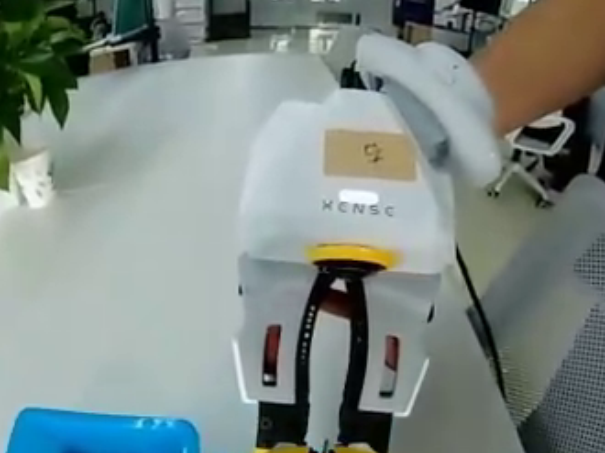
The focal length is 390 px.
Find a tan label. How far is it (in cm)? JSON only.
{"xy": [354, 153], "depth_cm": 10.2}
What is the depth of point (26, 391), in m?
0.237
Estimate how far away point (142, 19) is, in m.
1.253
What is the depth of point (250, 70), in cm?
110.1
